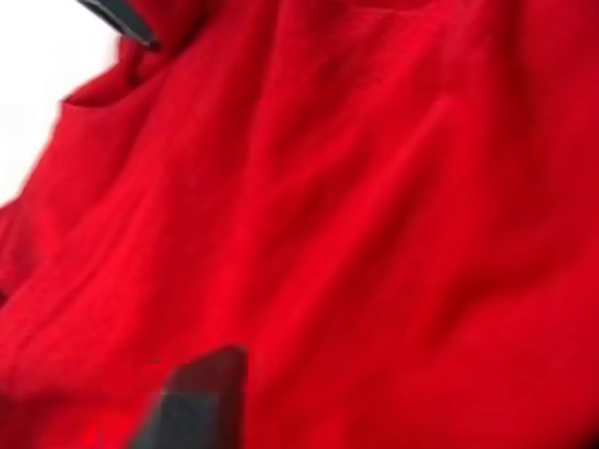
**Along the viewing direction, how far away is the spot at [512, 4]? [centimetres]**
9.9cm

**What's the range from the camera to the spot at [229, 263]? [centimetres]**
13.3cm

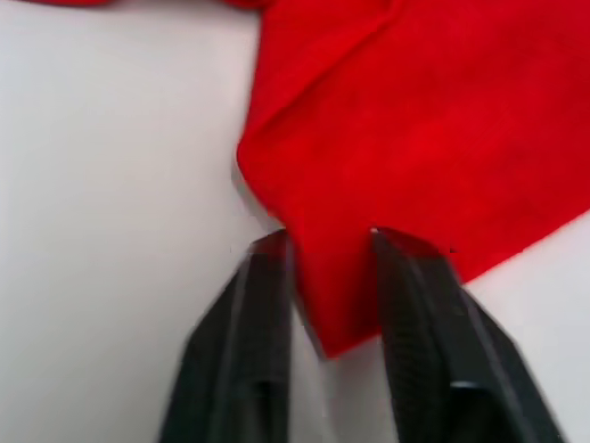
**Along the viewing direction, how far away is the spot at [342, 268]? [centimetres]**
9.8cm

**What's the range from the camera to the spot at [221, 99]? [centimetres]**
12.3cm

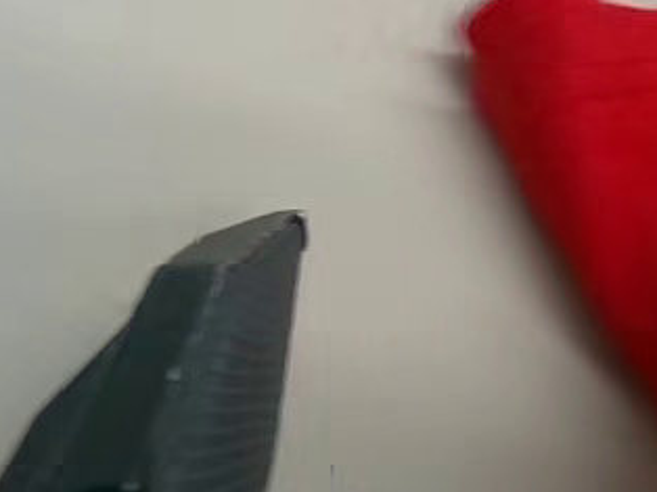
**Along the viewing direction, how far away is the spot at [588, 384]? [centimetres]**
11.2cm

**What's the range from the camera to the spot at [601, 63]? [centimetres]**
13.5cm

